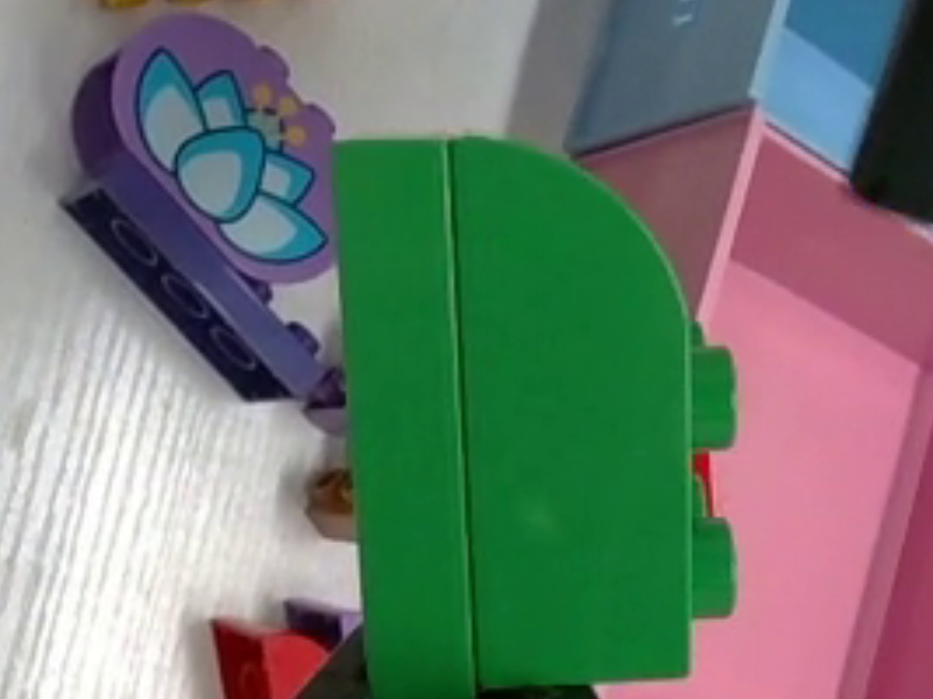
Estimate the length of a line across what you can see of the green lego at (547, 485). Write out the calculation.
Physical span ≈ 2.8 cm
Endpoints: (357, 497), (689, 477)
Apparent span = sqrt((689 - 357)^2 + (497 - 477)^2) = 333 px
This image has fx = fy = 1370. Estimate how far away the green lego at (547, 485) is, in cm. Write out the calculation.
Depth = focal length * physical span / apparent span = 1370 * 2.8 / 333 = 11.5 cm
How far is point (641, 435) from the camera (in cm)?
11.5
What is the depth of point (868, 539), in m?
0.449
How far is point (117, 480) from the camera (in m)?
0.315
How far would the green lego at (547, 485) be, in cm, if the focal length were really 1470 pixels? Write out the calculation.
Depth = focal length * physical span / apparent span = 1470 * 2.8 / 333 = 12.4 cm
